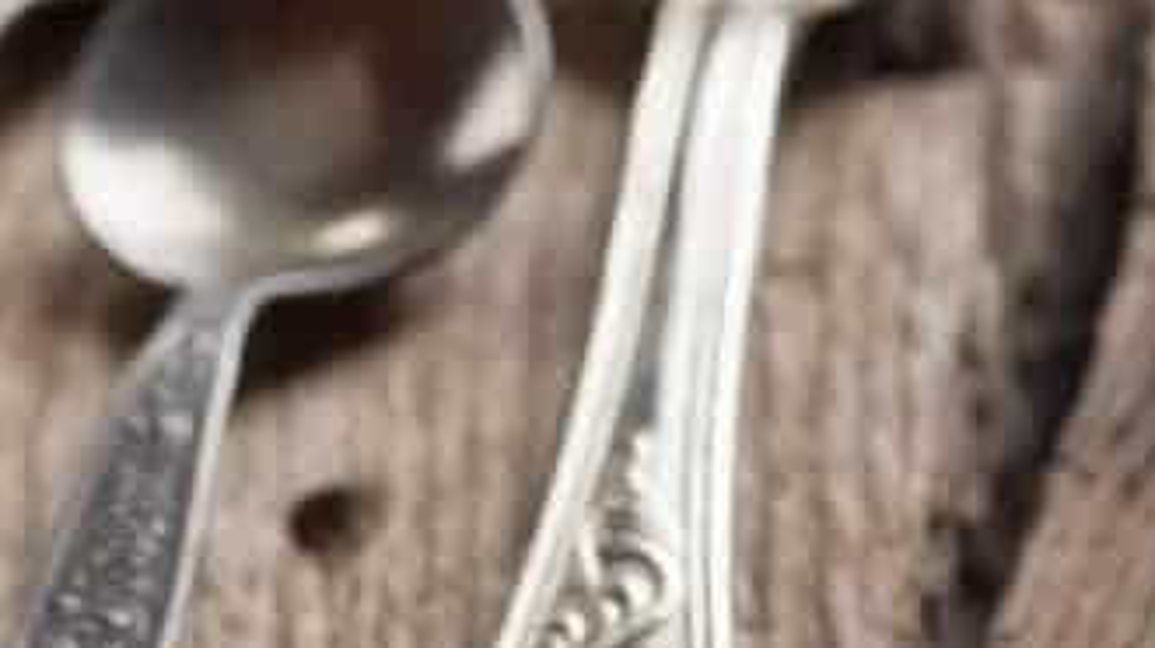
The silverware located at (236,229) appears at a camera distance of 28 centimeters.
The point at (694,583) sits 25 centimeters from the camera.
Going straight from the silverware located at (236,229) to the teaspoon bowl located at (306,103) covers 1 centimeter.
Looking through the camera, the point at (71,331) is about 28 centimeters away.
The camera is separated from the teaspoon bowl located at (306,103) by 28 centimeters.
The scene depth at the point at (1135,40) is 30 centimeters.
The scene depth at the point at (267,155) is 28 centimeters.
